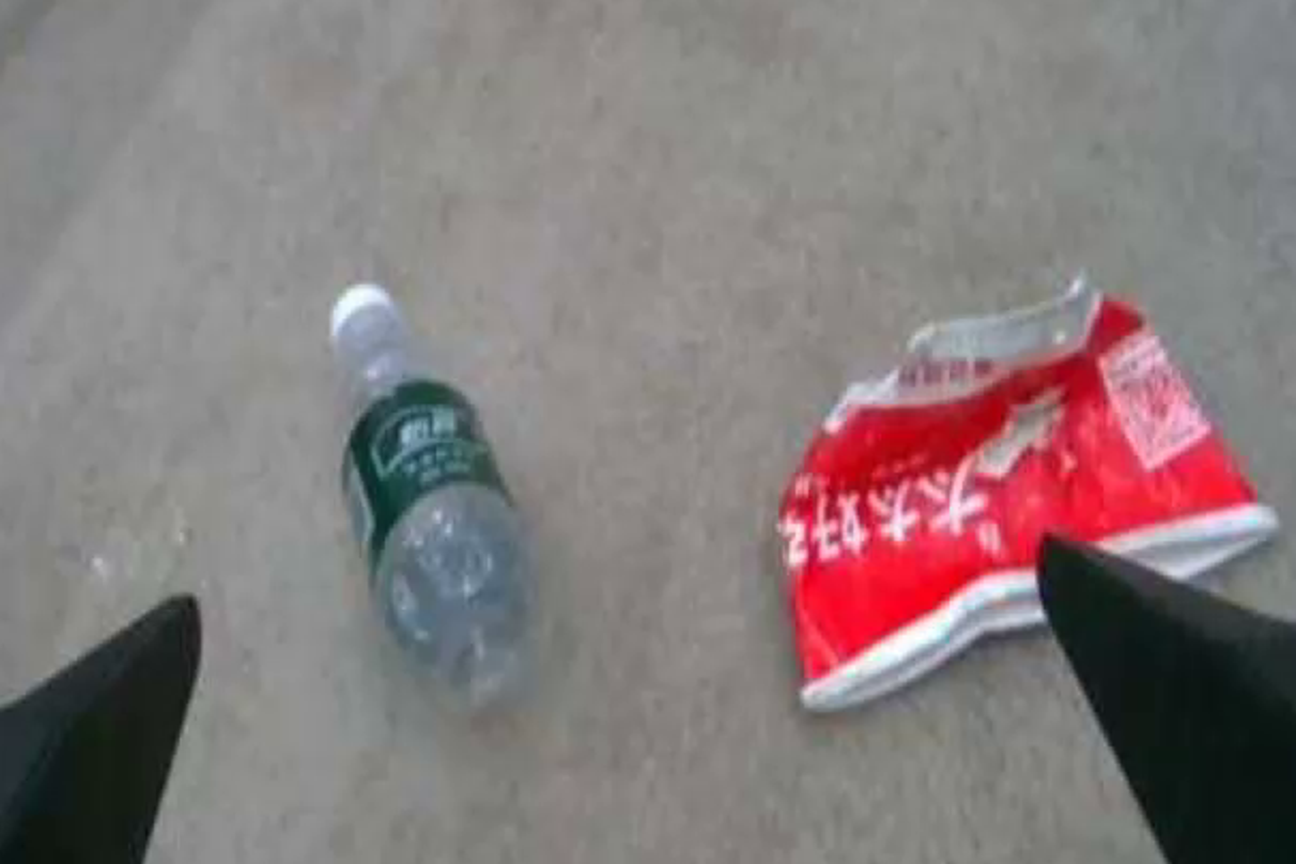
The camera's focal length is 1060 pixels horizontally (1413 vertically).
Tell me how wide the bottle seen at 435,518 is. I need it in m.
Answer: 0.055 m wide.
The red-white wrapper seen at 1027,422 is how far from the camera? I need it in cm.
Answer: Maybe 37.5 cm.
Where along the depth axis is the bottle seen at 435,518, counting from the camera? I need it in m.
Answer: Looks like 0.359 m.
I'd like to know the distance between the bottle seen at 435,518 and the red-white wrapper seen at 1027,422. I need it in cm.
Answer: Looks like 21.1 cm.
